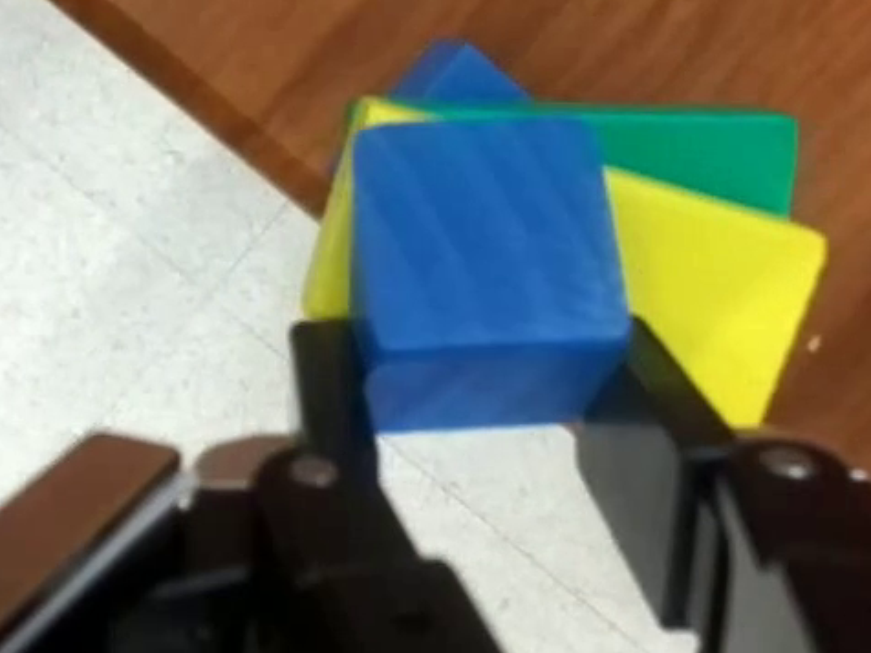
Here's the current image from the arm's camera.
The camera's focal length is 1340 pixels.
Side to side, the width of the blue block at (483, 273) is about 3.1 cm.
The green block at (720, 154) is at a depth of 17.3 cm.
